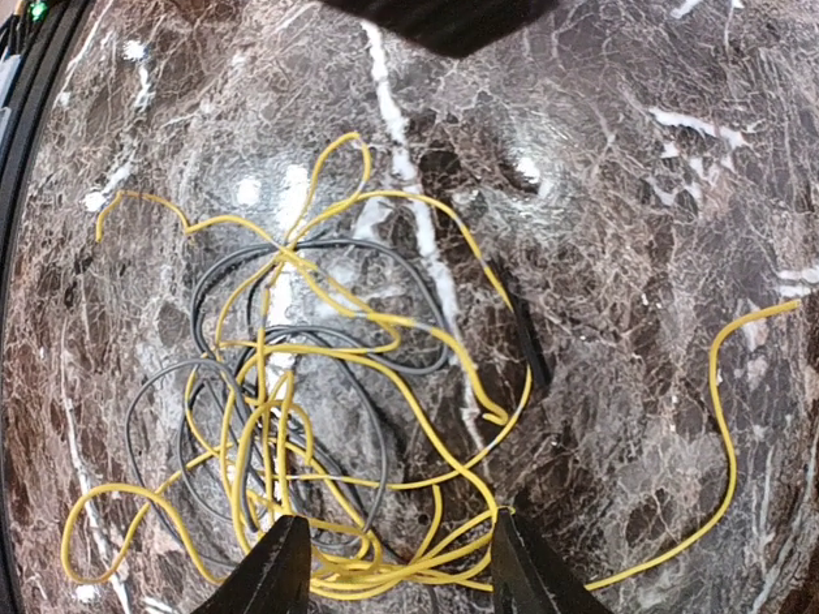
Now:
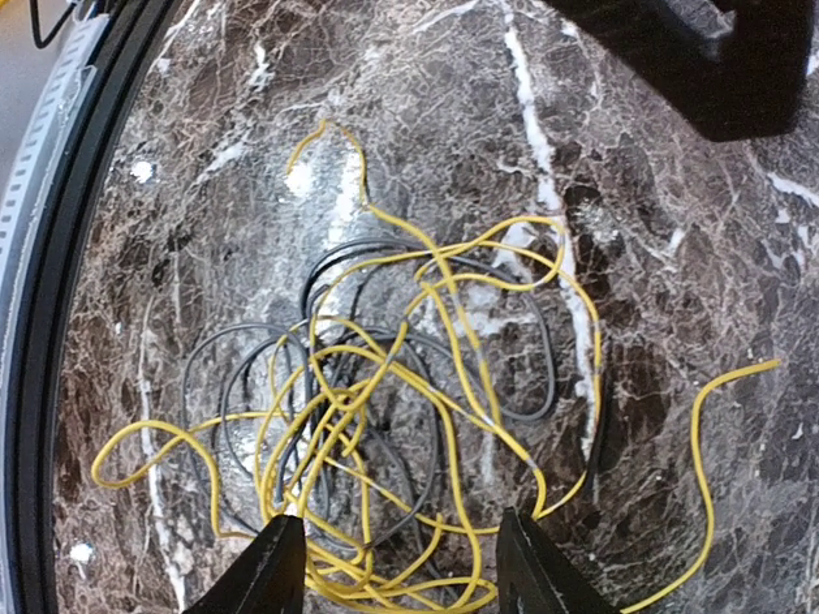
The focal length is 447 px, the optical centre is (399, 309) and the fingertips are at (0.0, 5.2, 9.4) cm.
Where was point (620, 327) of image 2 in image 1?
[489, 289]
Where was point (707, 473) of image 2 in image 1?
[612, 434]
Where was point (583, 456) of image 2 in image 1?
[466, 428]
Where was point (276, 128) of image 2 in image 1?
[157, 144]
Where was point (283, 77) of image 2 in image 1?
[162, 94]
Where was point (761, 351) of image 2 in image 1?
[657, 295]
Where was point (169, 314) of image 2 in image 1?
[81, 333]
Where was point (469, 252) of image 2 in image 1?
[327, 234]
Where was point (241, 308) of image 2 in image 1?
[137, 318]
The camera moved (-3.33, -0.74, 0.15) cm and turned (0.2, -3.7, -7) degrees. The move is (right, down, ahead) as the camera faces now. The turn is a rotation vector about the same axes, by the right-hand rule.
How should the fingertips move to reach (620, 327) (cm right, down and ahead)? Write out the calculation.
In image 1: (489, 289)
Lens distortion: too large to triangulate
Depth ~ 12.8 cm
Right of the camera ~ 6.9 cm
Down from the camera ~ 0.6 cm
From the fingertips = (right, down, depth) - fingertips = (6.9, 0.6, 12.8) - (0.0, 5.2, 9.4) = (6.9, -4.6, 3.4) cm
Would the fingertips close on that exact spot? no
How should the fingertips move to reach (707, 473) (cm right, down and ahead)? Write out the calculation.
In image 1: (612, 434)
Lens distortion: too large to triangulate
Depth ~ 11.3 cm
Right of the camera ~ 9.9 cm
Down from the camera ~ 5.2 cm
From the fingertips = (right, down, depth) - fingertips = (9.9, 5.2, 11.3) - (0.0, 5.2, 9.4) = (9.9, 0.0, 1.9) cm
Would the fingertips close on that exact spot? no
